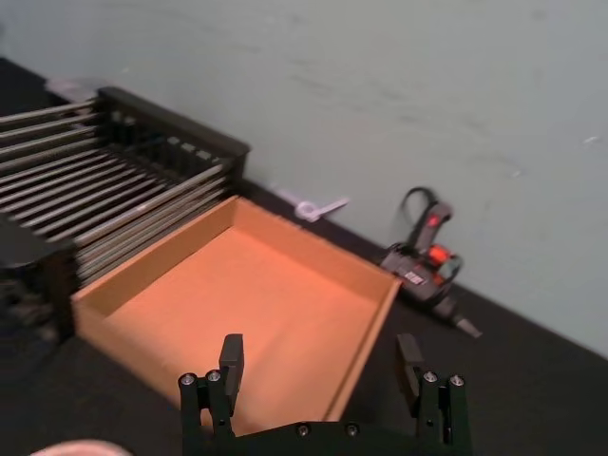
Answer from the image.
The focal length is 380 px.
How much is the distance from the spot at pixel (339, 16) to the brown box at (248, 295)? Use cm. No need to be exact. roughly 30 cm
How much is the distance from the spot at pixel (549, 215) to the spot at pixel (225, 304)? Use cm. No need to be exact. roughly 33 cm
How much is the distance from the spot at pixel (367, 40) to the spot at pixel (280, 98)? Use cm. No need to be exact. roughly 13 cm
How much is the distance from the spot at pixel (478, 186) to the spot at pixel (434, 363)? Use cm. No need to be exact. roughly 19 cm
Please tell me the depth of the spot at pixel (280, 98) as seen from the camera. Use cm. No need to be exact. roughly 46 cm
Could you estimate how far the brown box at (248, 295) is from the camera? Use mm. roughly 355 mm
